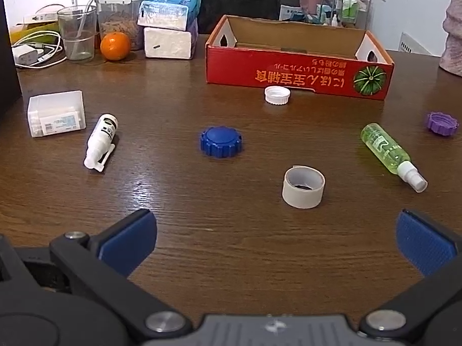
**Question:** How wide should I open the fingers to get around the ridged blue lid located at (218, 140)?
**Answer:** 53 mm.

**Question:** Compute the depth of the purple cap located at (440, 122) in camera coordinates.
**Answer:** 574 mm.

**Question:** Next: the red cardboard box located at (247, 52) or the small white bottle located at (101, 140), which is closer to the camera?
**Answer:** The small white bottle.

